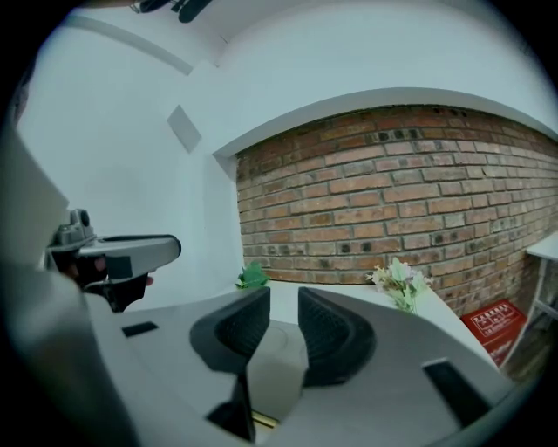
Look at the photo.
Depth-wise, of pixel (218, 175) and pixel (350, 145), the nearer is pixel (350, 145).
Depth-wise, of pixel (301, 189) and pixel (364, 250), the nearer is pixel (364, 250).
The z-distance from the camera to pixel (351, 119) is 0.43 m.
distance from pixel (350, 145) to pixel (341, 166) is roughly 0.10 m
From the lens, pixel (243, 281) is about 0.50 m away.
